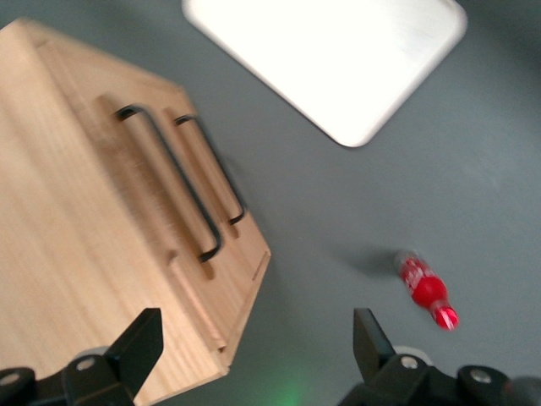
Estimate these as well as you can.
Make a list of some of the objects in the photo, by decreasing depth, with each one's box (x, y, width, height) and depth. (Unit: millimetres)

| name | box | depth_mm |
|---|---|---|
| white rectangular tray | [183, 0, 283, 147] | 540 |
| red bottle | [396, 251, 63, 80] | 472 |
| wooden cabinet | [0, 20, 270, 383] | 265 |

